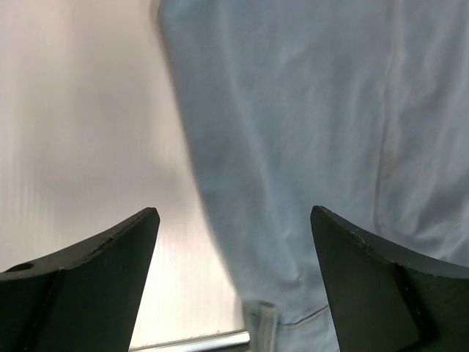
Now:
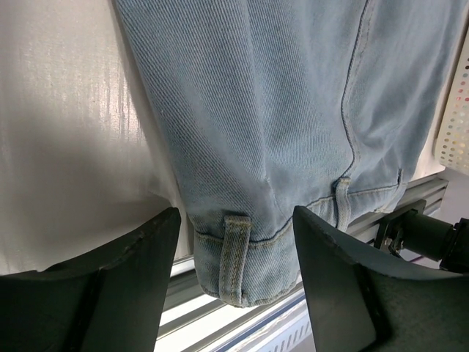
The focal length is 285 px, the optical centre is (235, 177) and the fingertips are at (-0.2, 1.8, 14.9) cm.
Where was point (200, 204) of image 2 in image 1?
[246, 294]
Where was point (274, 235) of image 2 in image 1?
[299, 321]
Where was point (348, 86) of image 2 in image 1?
[379, 201]
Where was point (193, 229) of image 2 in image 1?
[246, 309]
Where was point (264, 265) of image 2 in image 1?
[291, 343]
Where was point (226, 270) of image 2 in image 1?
[262, 343]
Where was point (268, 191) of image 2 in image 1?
[298, 288]
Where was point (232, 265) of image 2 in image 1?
[266, 339]
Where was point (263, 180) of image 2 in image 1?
[295, 279]
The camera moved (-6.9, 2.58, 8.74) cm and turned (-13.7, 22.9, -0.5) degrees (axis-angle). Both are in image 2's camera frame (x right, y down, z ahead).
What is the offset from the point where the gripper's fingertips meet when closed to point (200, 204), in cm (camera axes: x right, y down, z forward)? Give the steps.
Match in image 1: (246, 294)
Lens distortion: small
Without the rotation = (246, 294) rotated by (13.7, -22.9, 0.5) degrees = (129, 224)
Disparity in x = 129 − 200 = -71 px
Pixels from centre = 129 − 235 = -106 px
Depth = (focal length × move right − pixels from centre × move ahead) / disparity = (285 × (-6.9) − (-106) × 8.74) / (-71) = (-1966.5 − (-926.44)) / (-71) = -1040.06 / (-71) = 14.6 cm
Right of the camera = (x − centre x) × depth / focal length = (200 − 235) × 14.6 / 285 = -1.8 cm
Down from the camera = (y − centre y) × depth / focal length = (204 − 177) × 14.6 / 285 = 1.4 cm
Offset = (right, down, depth) − fingertips = (-1.8, 1.4, 14.6) − (-0.2, 1.8, 14.9) = (-1.6, -0.4, -0.3) cm
Between the fingers? yes
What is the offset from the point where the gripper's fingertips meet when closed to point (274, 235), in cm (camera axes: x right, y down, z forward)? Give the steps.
Match in image 1: (299, 321)
Lens distortion: small
Without the rotation = (299, 321) rotated by (13.7, -22.9, 0.5) degrees = (182, 242)
Disparity in x = 182 − 274 = -92 px
Pixels from centre = 182 − 235 = -53 px
Depth = (focal length × move right − pixels from centre × move ahead) / disparity = (285 × (-6.9) − (-53) × 8.74) / (-92) = (-1966.5 − (-463.22)) / (-92) = -1503.28 / (-92) = 16.3 cm
Right of the camera = (x − centre x) × depth / focal length = (274 − 235) × 16.3 / 285 = 2.2 cm
Down from the camera = (y − centre y) × depth / focal length = (235 − 177) × 16.3 / 285 = 3.3 cm
Offset = (right, down, depth) − fingertips = (2.2, 3.3, 16.3) − (-0.2, 1.8, 14.9) = (2.4, 1.5, 1.4) cm
Between the fingers? no
